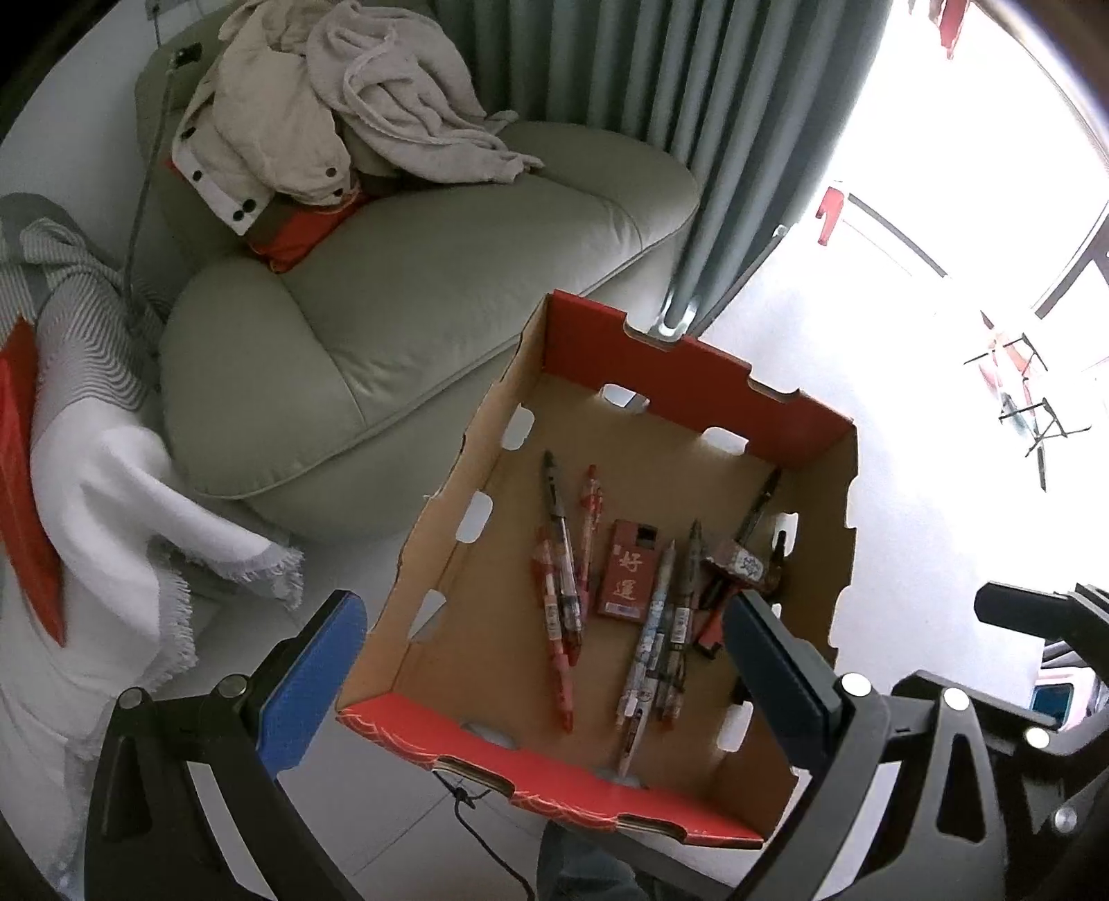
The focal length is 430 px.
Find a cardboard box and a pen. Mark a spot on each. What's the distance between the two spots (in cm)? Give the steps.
Cardboard box: pixel (475, 667), depth ≈ 24.5 cm
Pen: pixel (563, 555), depth ≈ 26.7 cm
Offset across the image ≈ 8.9 cm
Depth offset = 26.7 - 24.5 = 2.2 cm
Straight-line distance = √(offset across the image² + depth offset²) = √(8.9² + 2.2²) = 9.2 cm
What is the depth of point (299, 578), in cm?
58.8
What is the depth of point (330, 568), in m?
0.734
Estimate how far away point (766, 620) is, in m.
0.085
